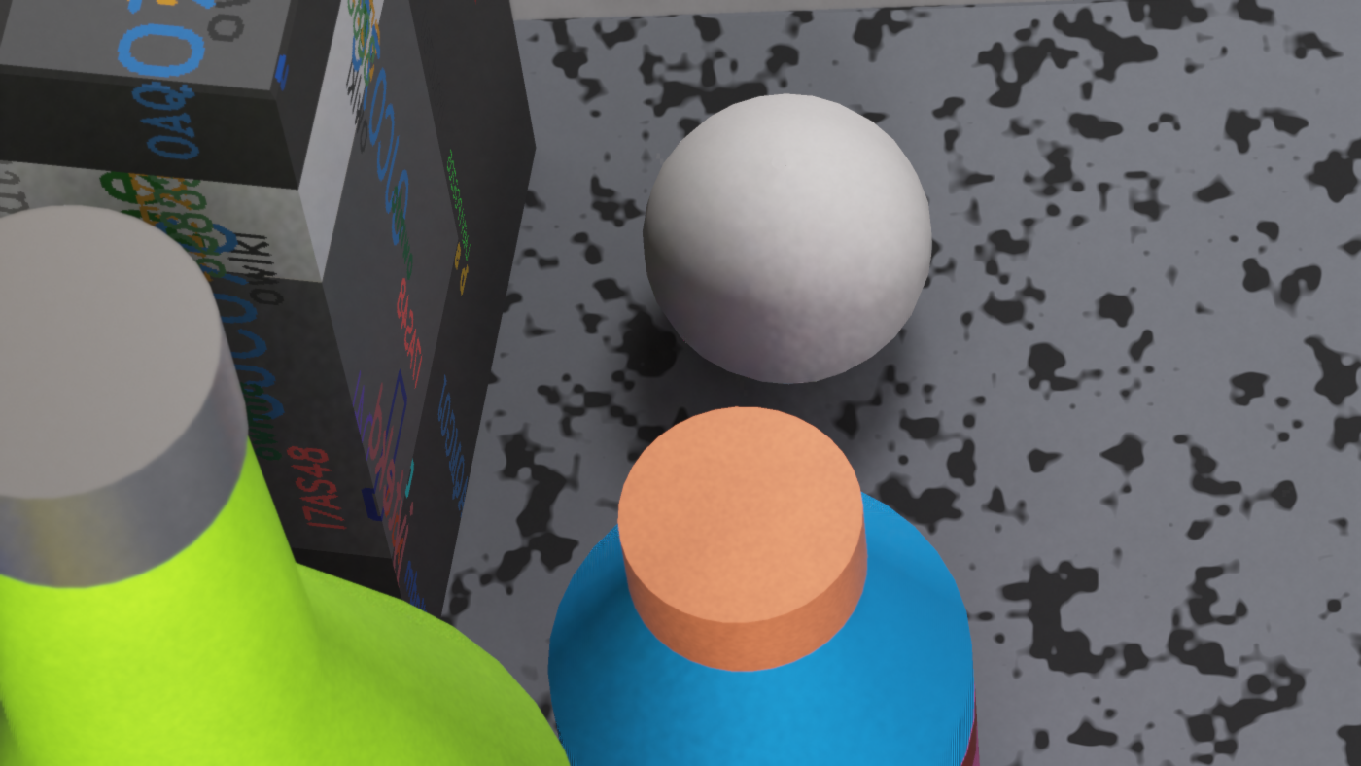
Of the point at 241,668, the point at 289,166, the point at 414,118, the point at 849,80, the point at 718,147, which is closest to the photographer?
the point at 241,668

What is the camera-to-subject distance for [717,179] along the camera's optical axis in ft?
2.62

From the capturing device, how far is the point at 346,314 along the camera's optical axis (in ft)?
2.36

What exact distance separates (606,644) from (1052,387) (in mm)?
150

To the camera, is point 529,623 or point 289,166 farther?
point 529,623

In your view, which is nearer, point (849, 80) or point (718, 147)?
point (718, 147)

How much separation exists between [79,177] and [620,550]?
8.3 centimetres

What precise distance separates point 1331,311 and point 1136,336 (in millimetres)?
29

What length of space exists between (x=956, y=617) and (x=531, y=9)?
1.22 meters

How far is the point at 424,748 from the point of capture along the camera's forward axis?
0.56 metres

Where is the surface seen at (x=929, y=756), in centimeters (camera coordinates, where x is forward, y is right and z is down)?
(69.6, 3.2, 4.7)

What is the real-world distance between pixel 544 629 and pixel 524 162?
7.7 centimetres

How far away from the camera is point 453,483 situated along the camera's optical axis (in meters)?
0.81

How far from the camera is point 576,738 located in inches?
27.55

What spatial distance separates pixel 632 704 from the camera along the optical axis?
68.9cm

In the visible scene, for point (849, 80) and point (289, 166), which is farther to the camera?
point (849, 80)

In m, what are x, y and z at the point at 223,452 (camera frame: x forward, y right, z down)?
(0.492, -0.041, 0.006)

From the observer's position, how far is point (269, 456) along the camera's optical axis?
74.7 centimetres

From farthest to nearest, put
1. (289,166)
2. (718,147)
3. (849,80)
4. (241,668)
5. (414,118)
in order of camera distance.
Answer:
(849,80) → (718,147) → (414,118) → (289,166) → (241,668)

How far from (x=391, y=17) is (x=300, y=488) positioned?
0.226 feet

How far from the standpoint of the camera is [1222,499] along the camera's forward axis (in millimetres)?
812

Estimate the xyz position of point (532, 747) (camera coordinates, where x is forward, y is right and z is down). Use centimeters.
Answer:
(58.3, -1.6, 3.9)

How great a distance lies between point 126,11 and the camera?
67.3cm
